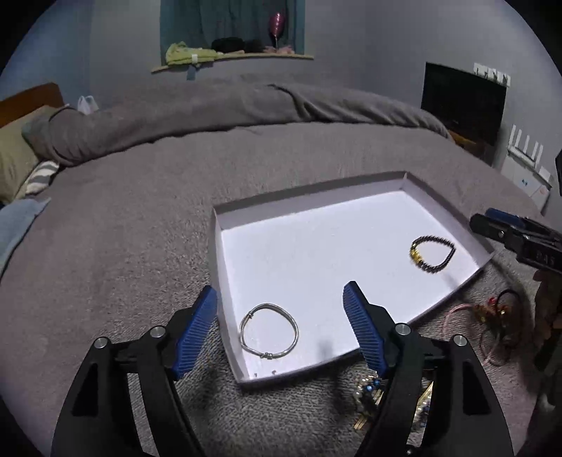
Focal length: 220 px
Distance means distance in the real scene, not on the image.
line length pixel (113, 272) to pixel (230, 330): 0.17 m
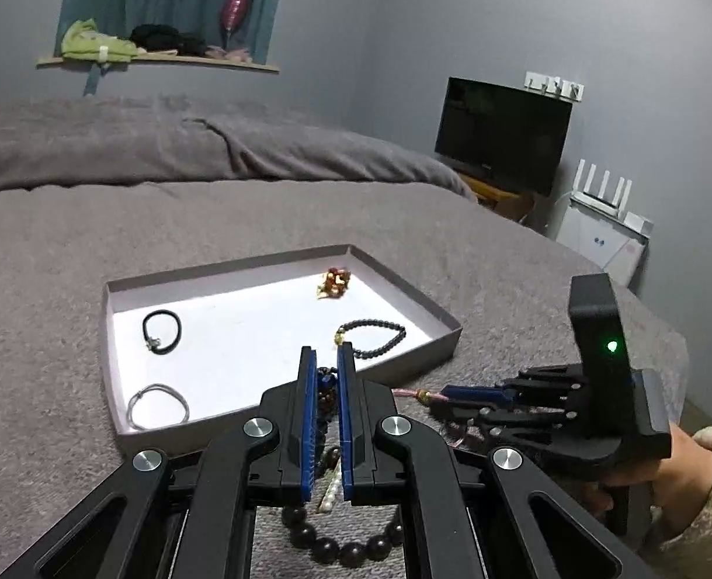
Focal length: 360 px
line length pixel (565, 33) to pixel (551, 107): 0.53 m
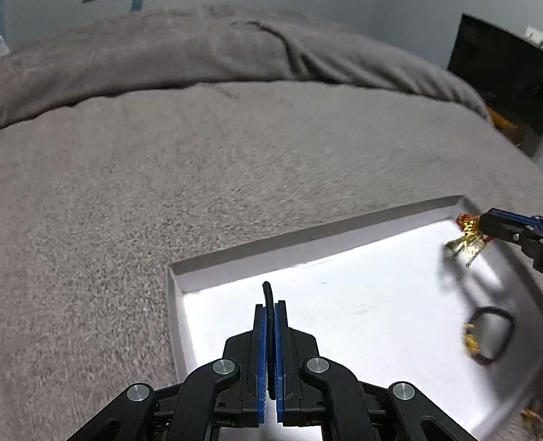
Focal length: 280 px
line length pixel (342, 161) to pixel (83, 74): 0.54 m
